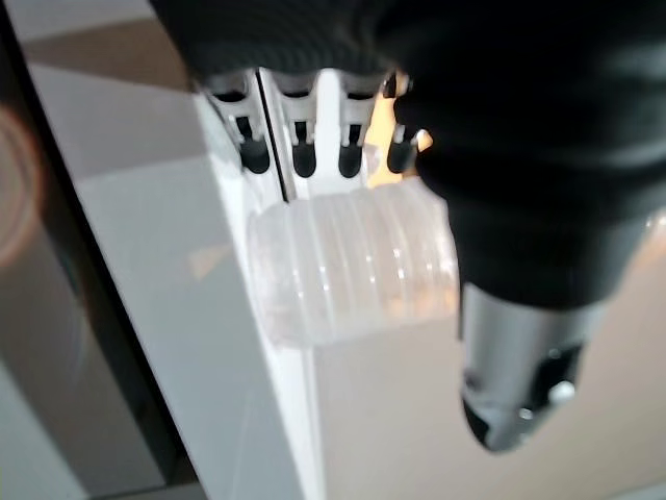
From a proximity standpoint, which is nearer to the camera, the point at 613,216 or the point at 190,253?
the point at 613,216

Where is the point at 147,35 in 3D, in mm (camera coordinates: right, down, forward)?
(-48, -58, 81)

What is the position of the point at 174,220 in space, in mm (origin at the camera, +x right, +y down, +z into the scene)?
(-50, -15, 98)

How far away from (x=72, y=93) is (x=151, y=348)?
0.078 metres

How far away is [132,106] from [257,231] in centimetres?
4.9

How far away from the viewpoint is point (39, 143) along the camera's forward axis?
0.319 feet

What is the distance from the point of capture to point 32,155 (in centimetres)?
9.8

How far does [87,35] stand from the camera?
0.080 meters

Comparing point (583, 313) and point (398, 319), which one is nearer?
point (583, 313)

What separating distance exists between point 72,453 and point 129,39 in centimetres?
16.4

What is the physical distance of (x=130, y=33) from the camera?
0.265 feet

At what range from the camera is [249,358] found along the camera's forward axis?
119 mm

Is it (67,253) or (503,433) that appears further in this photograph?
(67,253)

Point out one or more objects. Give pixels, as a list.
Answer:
- bottle (354,266)

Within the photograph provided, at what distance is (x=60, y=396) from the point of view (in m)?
0.130

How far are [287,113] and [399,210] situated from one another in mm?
62

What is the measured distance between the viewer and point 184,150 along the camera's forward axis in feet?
0.301

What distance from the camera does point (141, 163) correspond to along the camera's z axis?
92 millimetres
